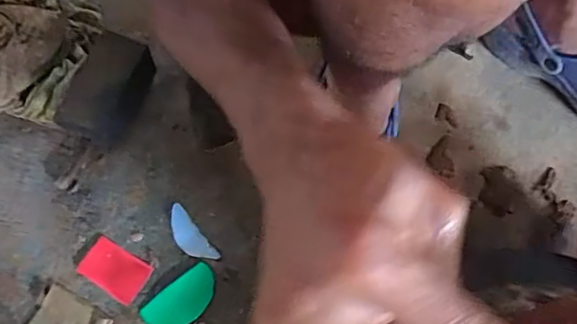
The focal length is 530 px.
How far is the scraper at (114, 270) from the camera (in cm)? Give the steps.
Edges: (87, 250), (142, 288)
Actual size ≈ 7.3 cm
Size in pixels = √((142 - 87)² + (288 - 250)²) = 67 px
Distance = focal length × actual size / size in pixels = 530 × 7.3 / 67 = 57.7 cm
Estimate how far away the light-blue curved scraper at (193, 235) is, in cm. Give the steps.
Edges: (173, 203), (218, 259)
Actual size ≈ 8.0 cm
Size in pixels = √((218 - 173)² + (259 - 203)²) = 72 px
Distance = focal length × actual size / size in pixels = 530 × 8.0 / 72 = 58.9 cm
